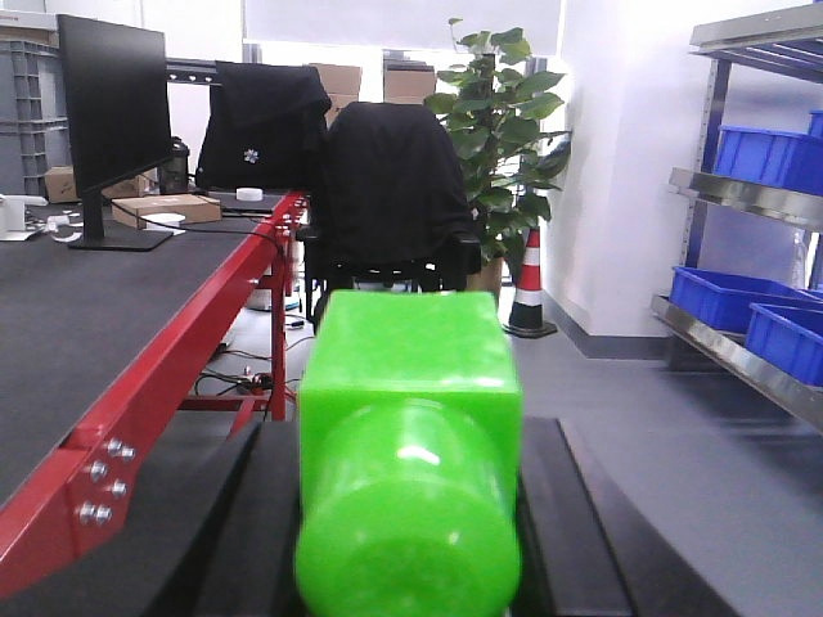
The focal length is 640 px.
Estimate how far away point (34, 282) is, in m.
1.15
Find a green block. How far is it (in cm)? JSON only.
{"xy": [412, 361], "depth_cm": 9.3}
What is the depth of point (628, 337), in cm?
287.0
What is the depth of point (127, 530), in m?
0.08
